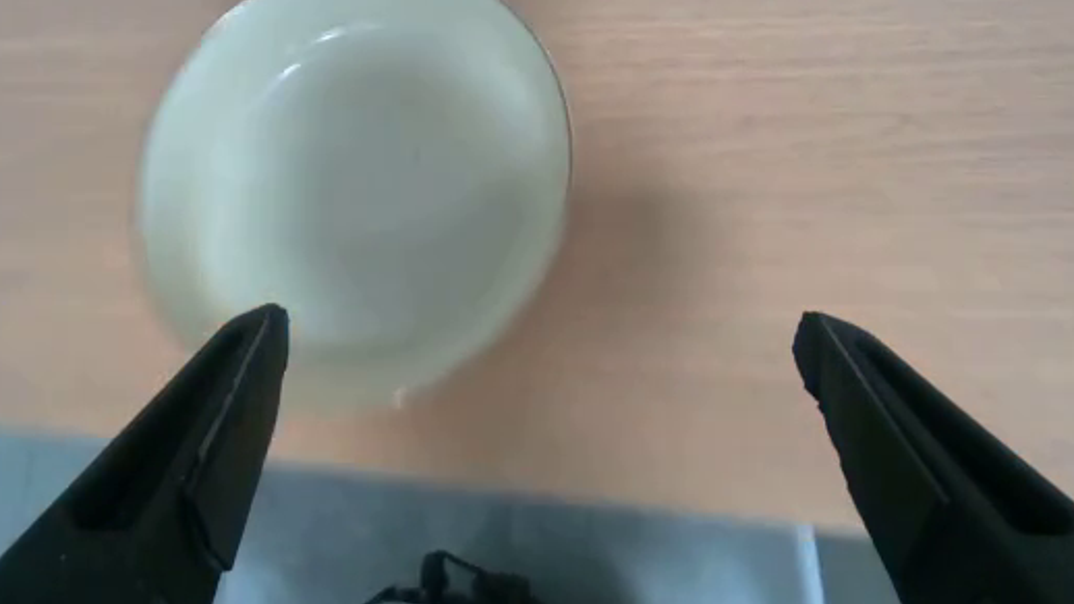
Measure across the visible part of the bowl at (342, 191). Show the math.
Actual size ≈ 13.0 cm
Endpoints: (139, 191), (567, 191)
Apparent size = 567 − 139 = 428 px
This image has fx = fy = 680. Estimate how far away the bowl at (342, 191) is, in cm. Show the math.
Distance = focal length × actual size / apparent size = 680 × 13.0 / 428 = 20.7 cm
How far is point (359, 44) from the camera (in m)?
0.205
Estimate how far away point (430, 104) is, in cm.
19.8
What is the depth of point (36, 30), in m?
0.234
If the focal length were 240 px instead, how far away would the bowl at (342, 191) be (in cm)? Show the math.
Distance = focal length × actual size / apparent size = 240 × 13.0 / 428 = 7.3 cm
